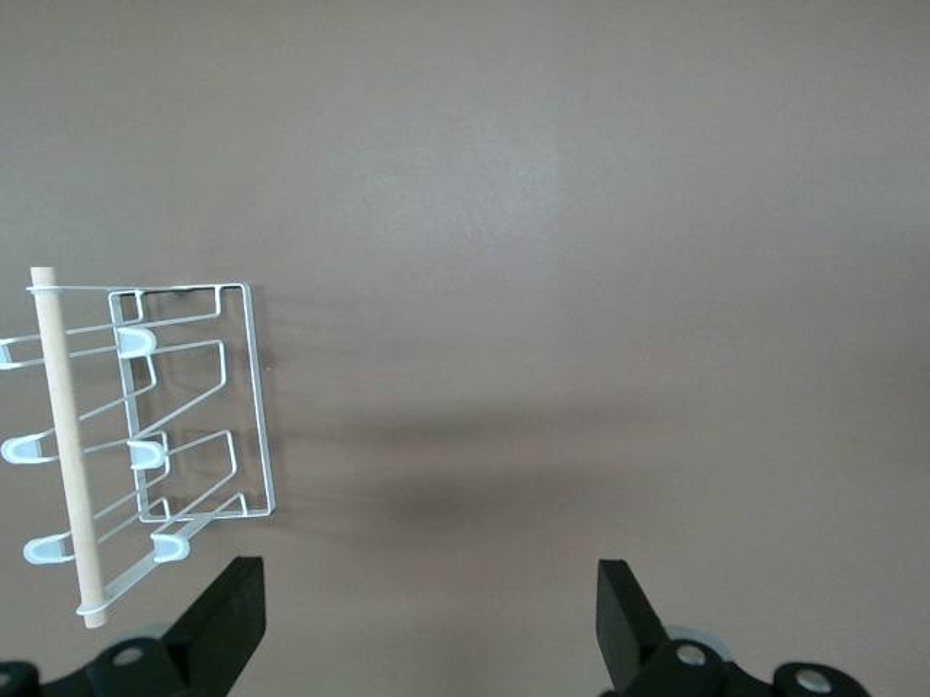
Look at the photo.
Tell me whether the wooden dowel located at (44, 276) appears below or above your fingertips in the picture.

Above.

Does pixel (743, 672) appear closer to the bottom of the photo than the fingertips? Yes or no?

Yes.

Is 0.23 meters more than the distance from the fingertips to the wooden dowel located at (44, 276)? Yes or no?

No.

